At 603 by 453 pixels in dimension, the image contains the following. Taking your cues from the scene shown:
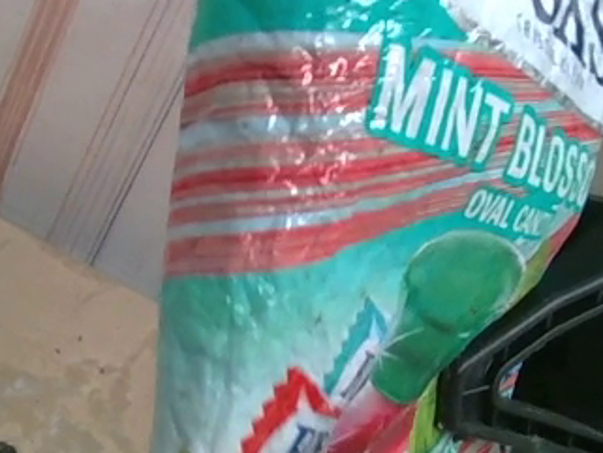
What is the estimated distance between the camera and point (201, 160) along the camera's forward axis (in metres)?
0.083

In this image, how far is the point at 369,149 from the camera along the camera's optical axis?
91 millimetres

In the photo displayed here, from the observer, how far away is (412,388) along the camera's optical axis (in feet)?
0.402

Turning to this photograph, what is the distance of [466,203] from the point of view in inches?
4.51

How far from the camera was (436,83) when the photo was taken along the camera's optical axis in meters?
0.098

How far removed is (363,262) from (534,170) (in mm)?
50

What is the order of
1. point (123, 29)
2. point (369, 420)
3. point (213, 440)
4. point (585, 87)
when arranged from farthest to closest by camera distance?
point (123, 29) > point (585, 87) > point (369, 420) > point (213, 440)

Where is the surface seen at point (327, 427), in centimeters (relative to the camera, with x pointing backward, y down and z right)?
(-9.9, 2.7, 0.3)

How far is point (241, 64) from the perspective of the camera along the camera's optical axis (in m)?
0.079

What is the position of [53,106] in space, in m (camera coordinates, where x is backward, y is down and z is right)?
(-0.615, -0.103, -0.213)

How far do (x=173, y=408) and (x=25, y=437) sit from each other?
1.315ft

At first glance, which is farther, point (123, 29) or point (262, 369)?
point (123, 29)

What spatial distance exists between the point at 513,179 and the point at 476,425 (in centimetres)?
5.3

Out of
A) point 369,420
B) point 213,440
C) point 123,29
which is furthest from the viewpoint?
point 123,29

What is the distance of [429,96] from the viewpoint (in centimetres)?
9.8

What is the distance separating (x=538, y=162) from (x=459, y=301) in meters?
0.029

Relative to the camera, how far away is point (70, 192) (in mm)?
649

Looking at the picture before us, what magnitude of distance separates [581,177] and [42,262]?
0.500m

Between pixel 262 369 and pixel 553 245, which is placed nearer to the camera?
pixel 262 369

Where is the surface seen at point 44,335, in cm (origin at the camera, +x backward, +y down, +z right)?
(-51.2, 7.8, -18.4)

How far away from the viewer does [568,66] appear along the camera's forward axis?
0.432 feet

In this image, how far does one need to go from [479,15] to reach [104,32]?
0.533m

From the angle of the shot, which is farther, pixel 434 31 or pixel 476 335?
pixel 476 335
